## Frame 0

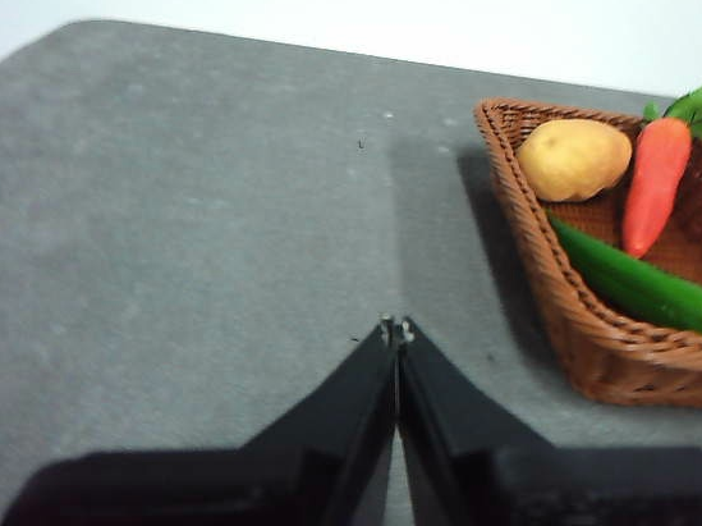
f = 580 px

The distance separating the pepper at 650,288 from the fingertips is 23.7 cm.
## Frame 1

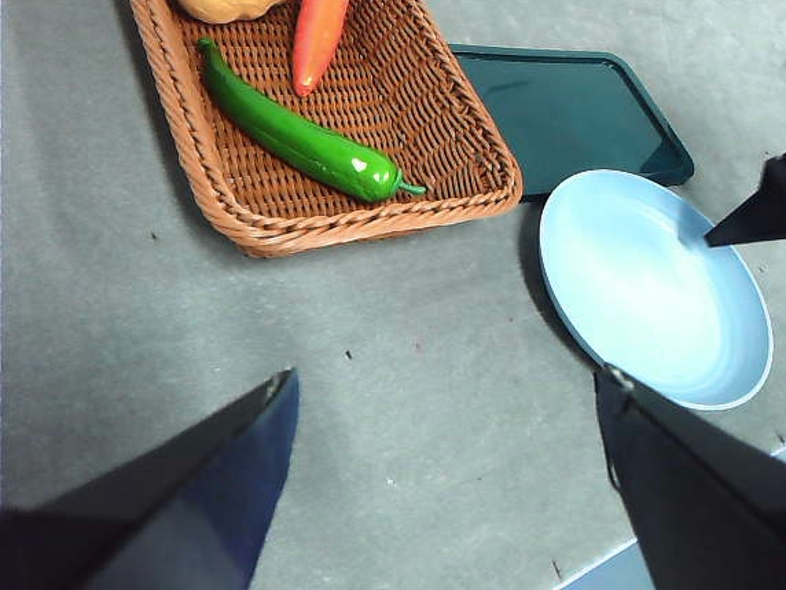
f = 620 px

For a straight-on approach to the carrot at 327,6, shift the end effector 8.1 cm left and 8.4 cm up.
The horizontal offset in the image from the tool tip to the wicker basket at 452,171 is 0.2 cm right.
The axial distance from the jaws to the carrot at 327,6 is 33.4 cm.
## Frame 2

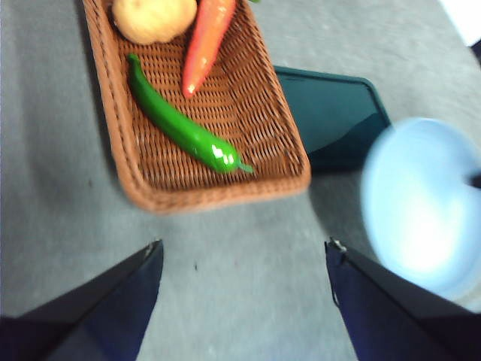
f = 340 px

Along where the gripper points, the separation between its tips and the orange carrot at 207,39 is 29.3 cm.
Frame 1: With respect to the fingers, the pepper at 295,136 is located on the left.
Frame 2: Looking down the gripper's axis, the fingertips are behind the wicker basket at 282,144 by 24.6 cm.
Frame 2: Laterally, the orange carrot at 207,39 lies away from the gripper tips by 4.3 cm left.
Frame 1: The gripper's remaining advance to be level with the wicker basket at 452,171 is 28.6 cm.
